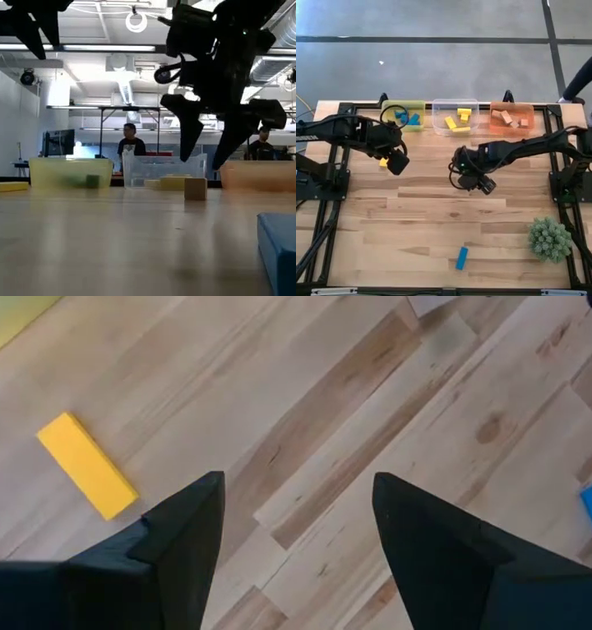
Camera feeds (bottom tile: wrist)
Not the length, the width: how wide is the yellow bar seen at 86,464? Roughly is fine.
33 mm

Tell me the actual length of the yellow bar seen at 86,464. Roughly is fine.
90 mm

